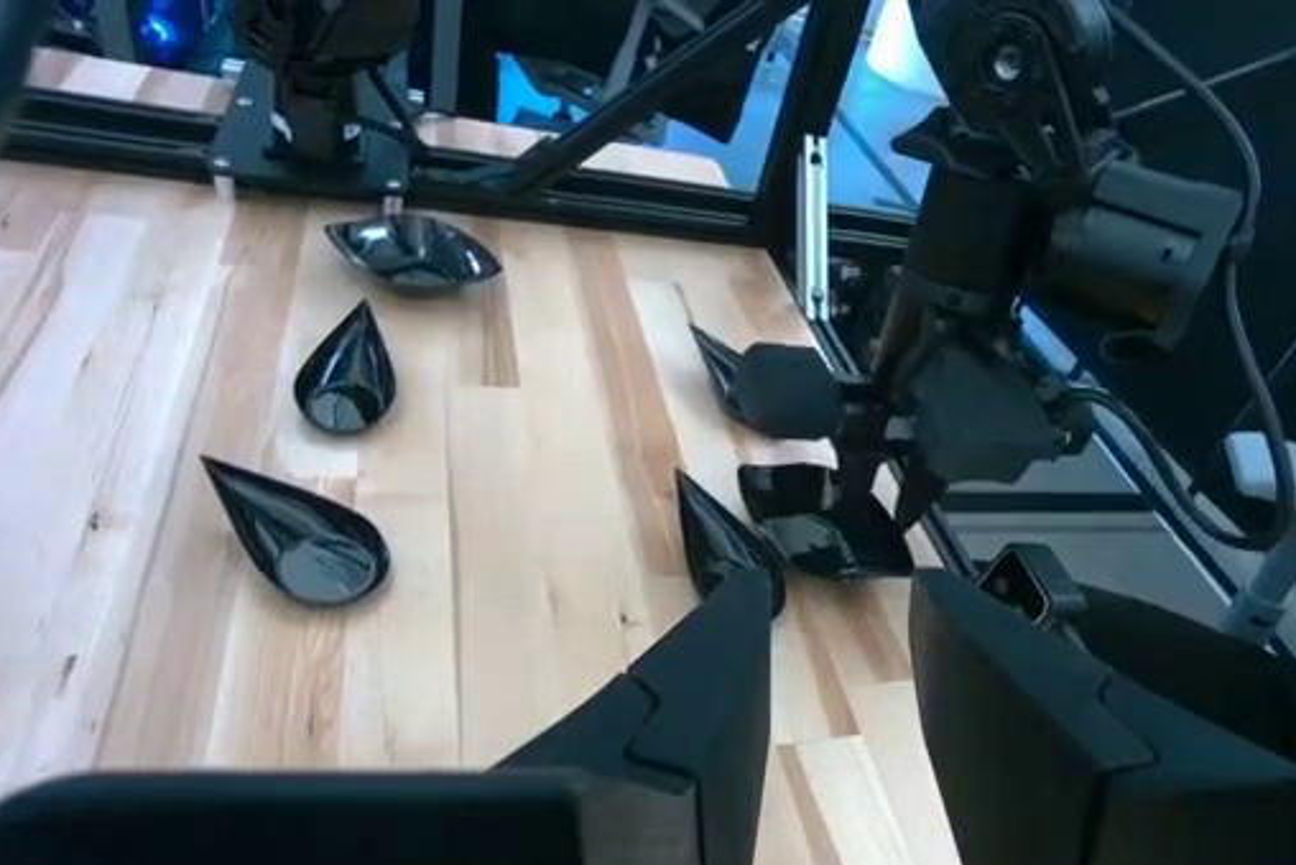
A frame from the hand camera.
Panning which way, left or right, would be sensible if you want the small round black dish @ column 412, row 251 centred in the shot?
left

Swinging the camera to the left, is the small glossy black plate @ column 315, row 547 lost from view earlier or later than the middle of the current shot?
later

